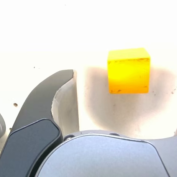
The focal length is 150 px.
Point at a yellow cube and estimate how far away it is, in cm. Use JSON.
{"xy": [128, 71], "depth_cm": 15.0}
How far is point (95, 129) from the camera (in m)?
0.25
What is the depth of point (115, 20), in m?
0.17
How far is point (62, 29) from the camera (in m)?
0.19
